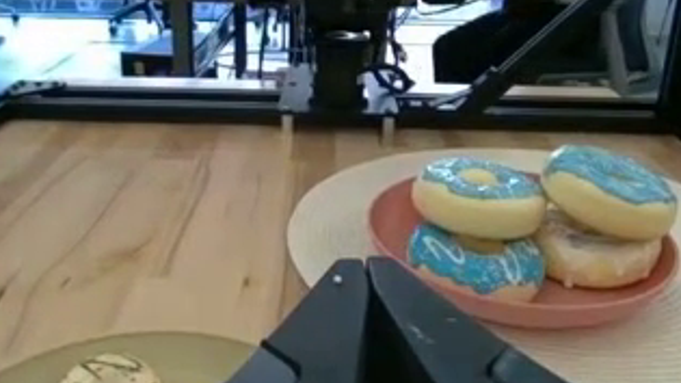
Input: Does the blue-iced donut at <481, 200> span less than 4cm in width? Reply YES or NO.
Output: NO
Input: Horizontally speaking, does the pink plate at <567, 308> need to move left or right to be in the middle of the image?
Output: left
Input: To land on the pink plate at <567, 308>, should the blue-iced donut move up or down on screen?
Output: down
